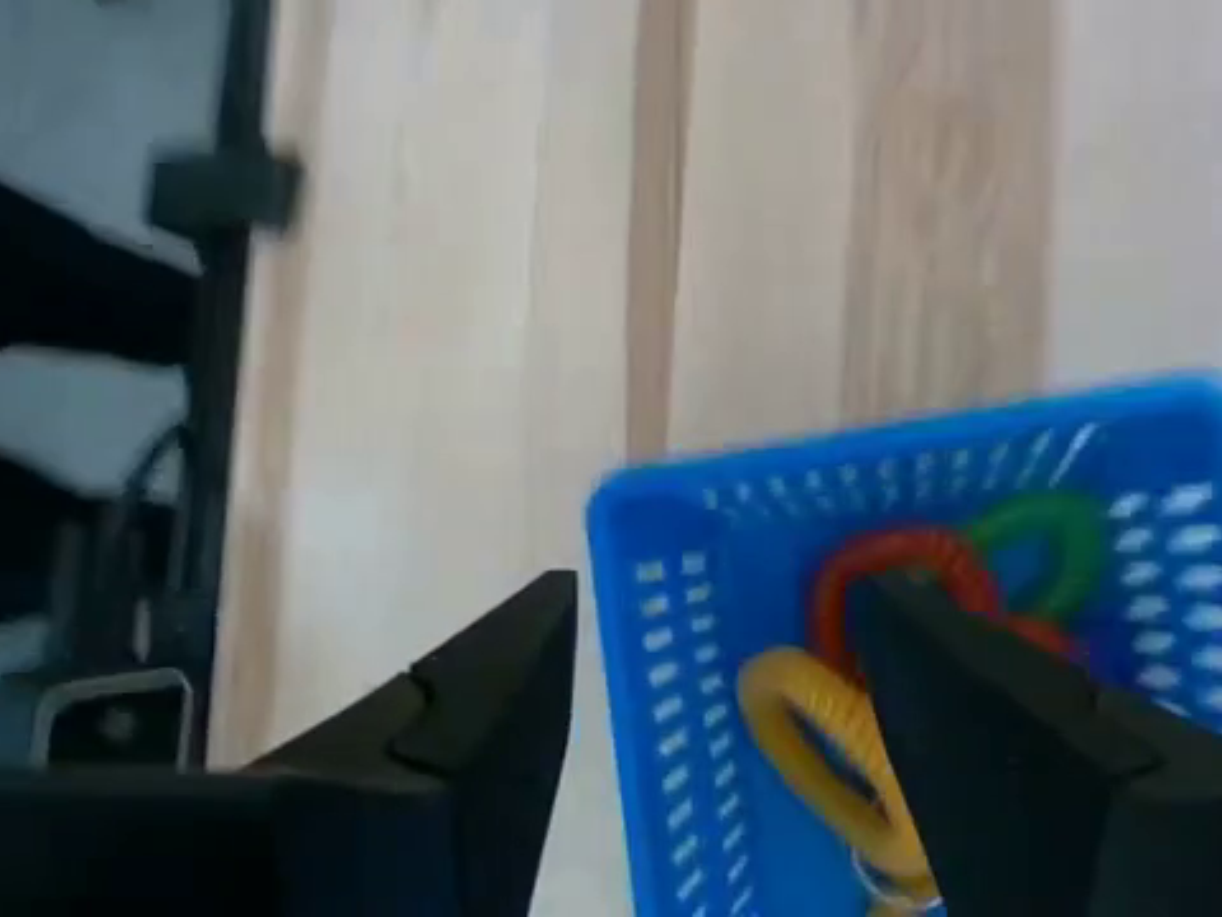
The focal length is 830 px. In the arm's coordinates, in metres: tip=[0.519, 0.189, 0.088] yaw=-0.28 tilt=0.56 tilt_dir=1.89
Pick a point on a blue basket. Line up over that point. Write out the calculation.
Blue basket: pixel (719, 531)
Where the gripper would land: (820, 576)
Gap right in the picture ≈ -0.024 m
Gap up in the picture ≈ 0.010 m
Picture right, in the arm's axes = (cos(yaw), sin(yaw)) = (cos(-0.28), sin(-0.28)) = (0.961, -0.276)
Picture up, in the arm's axes = (-sin(yaw), cos(yaw)) = (0.276, 0.961)
Move = gap right * picture right + gap up * picture up = -0.024 * (0.961, -0.276) + 0.010 * (0.276, 0.961) = (-0.020, 0.016) m
Goal = tip + move = (0.519, 0.189) + (-0.020, 0.016) = (0.499, 0.205) m
Length of the move = sqrt((-0.020)^2 + 0.016^2) = 0.026 m
Lined up to begin with (within 0.02 m)? 0.026 >= 0.02, so no
